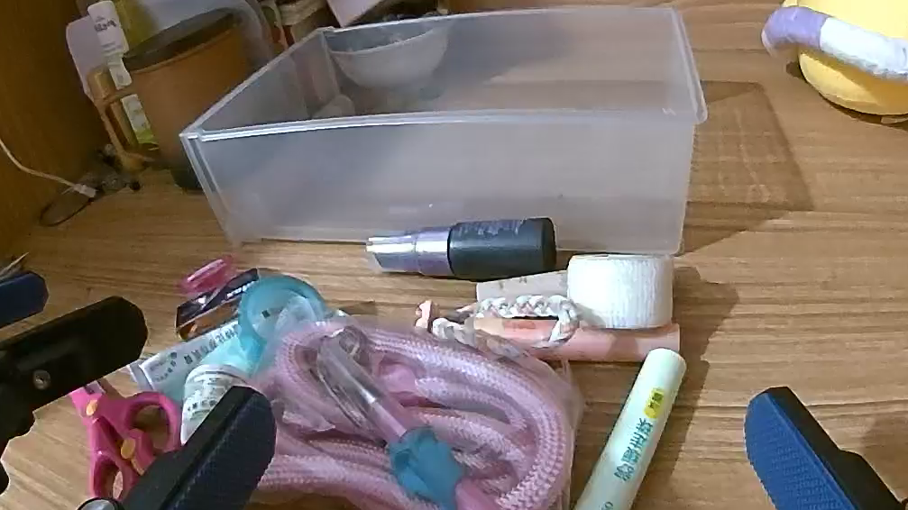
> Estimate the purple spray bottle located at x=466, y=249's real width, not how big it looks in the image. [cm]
around 2.5 cm
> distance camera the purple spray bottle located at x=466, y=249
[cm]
around 24.1 cm
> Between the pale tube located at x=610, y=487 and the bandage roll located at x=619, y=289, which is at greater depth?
the bandage roll
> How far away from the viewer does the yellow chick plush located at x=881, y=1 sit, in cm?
around 25.6 cm
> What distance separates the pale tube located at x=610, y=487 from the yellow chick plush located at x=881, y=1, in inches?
around 12.1 in
